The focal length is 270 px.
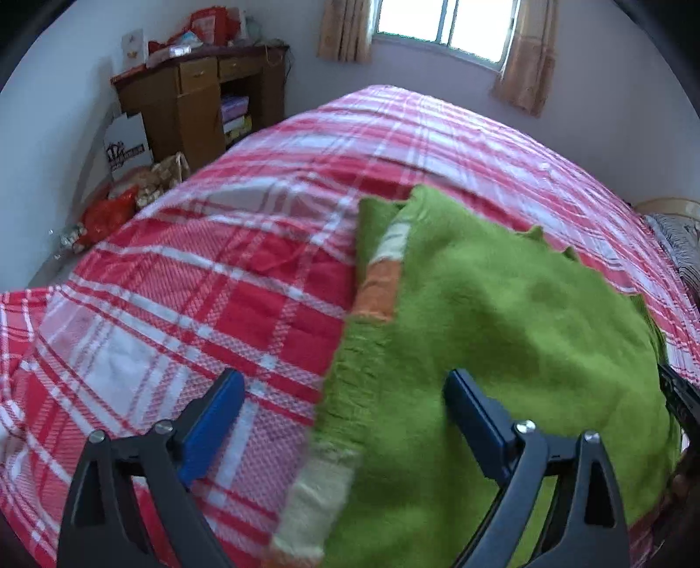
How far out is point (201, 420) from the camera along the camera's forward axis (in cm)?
7.4

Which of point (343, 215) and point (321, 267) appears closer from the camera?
point (321, 267)

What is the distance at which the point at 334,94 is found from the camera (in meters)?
1.607

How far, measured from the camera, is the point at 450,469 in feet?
0.277

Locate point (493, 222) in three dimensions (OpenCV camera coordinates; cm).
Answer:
(15.1, -7.5, 23.0)

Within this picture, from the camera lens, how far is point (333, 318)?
0.461 feet

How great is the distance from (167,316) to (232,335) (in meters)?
0.043

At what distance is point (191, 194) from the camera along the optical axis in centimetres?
20.3

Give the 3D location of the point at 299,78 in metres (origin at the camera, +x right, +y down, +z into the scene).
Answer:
(-0.330, -1.700, 1.543)

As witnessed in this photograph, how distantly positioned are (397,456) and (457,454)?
0.094 ft

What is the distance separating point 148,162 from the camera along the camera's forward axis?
1.073 m

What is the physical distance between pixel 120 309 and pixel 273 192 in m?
0.141

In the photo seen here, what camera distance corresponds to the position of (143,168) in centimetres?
103.4

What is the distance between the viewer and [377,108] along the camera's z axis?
19.95 inches

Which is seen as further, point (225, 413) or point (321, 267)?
point (321, 267)

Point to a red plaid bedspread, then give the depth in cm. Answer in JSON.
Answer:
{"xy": [218, 285], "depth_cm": 14.3}

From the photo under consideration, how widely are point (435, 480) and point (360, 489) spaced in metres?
0.030

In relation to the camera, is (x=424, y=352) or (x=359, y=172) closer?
(x=424, y=352)
